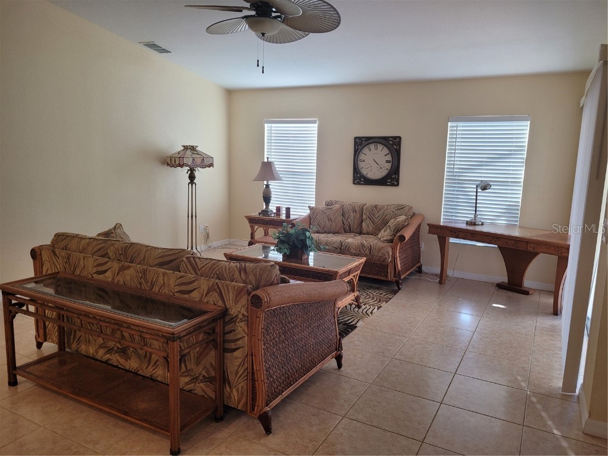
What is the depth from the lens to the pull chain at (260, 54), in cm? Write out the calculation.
Opposite edges: (261, 39), (261, 73)
Actual span across the view ~ 29.0 cm
Apparent span = 73 - 39 = 34 px
Focal length ~ 460 px
Depth = focal length * actual span / apparent span = 460 * 29.0 / 34 = 392.4 cm
